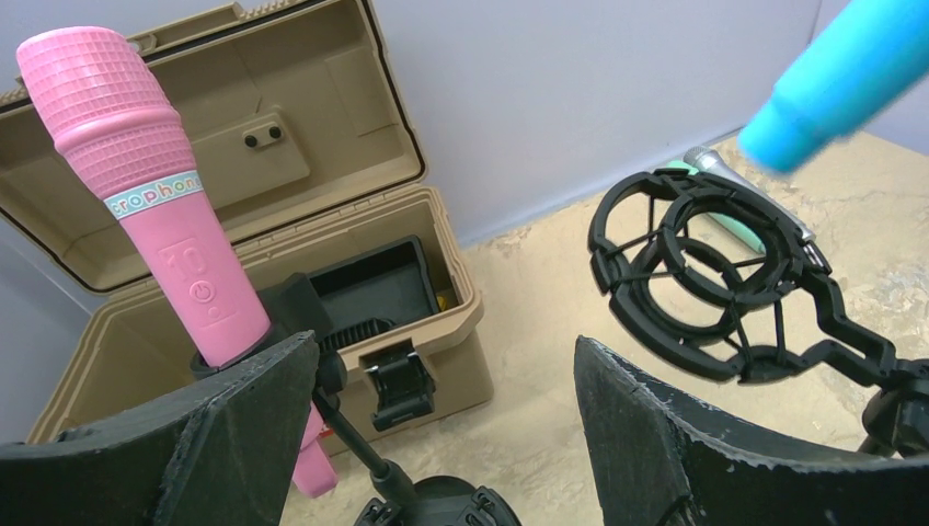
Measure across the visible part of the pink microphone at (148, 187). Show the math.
Actual size ~ 3.9 cm
Edge pixels: (111, 212), (193, 158)
Apparent size = sqrt((193 - 111)**2 + (212 - 158)**2) = 98 px
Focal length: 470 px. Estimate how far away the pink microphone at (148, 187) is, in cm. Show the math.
Distance from the camera = focal length * actual size / apparent size = 470 * 3.9 / 98 = 18.7 cm
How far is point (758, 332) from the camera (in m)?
0.525
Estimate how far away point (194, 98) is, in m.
0.489
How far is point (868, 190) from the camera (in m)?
0.639
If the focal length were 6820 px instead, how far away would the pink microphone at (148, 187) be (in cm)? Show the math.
Distance from the camera = focal length * actual size / apparent size = 6820 * 3.9 / 98 = 271.4 cm
